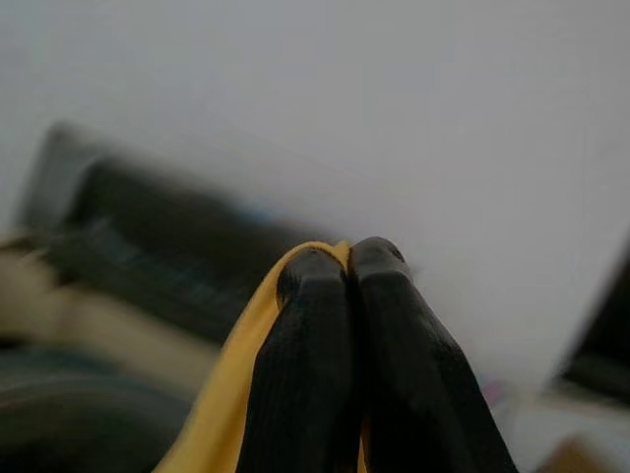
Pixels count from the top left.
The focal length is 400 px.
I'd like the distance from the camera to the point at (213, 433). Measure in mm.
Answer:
79mm
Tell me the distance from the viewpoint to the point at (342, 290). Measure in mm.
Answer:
71mm
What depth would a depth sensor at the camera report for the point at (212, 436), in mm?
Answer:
78mm
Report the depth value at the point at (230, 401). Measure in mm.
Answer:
80mm
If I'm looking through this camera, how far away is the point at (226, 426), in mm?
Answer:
79mm
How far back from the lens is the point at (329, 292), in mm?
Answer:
68mm
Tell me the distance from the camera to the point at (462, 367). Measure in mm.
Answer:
61mm
